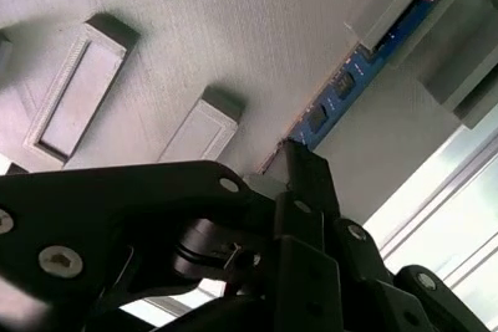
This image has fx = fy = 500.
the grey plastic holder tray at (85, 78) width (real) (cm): 1.8
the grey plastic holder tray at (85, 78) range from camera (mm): 179
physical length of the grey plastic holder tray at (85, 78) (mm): 60
